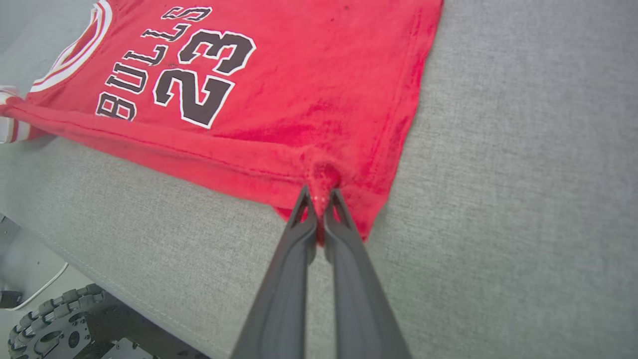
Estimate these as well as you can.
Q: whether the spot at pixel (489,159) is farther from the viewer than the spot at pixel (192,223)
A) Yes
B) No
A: B
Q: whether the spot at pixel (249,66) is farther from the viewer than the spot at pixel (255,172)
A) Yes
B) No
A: A
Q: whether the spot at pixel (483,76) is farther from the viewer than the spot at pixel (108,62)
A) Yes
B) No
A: B
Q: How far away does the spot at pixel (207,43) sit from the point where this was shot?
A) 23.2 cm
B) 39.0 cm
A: A
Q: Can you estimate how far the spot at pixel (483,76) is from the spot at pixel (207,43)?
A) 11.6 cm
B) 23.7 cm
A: B
